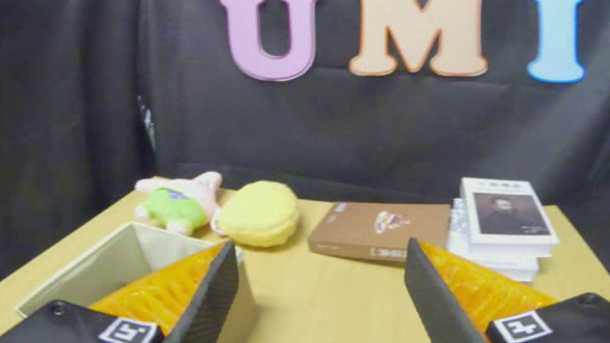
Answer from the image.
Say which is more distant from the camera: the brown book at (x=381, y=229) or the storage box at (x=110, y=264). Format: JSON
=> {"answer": "brown book"}
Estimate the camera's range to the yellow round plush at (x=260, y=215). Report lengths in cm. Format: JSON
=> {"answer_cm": 65.6}
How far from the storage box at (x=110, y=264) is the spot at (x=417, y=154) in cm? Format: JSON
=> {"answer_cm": 81.4}
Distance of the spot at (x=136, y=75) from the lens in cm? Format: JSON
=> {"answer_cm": 97.3}
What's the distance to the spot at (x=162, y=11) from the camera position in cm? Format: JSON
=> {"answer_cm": 91.9}
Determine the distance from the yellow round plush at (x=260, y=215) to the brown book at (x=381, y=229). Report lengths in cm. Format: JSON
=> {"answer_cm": 23.5}
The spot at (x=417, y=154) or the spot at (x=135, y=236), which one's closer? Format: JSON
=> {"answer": "spot at (x=135, y=236)"}
